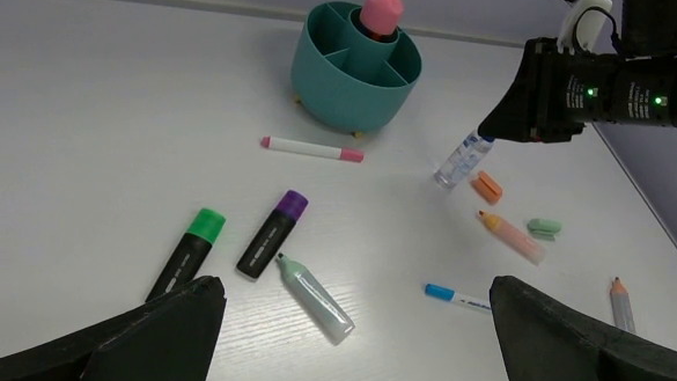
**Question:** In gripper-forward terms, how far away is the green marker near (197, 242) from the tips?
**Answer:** Roughly 16.7 centimeters ahead of the tips.

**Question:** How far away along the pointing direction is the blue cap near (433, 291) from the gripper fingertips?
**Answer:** Something like 18.0 centimeters.

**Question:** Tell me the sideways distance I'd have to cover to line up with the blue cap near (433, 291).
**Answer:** About 7.1 centimeters to the right.

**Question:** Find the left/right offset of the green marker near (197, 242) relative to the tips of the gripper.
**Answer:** Should be 15.0 centimeters to the left.

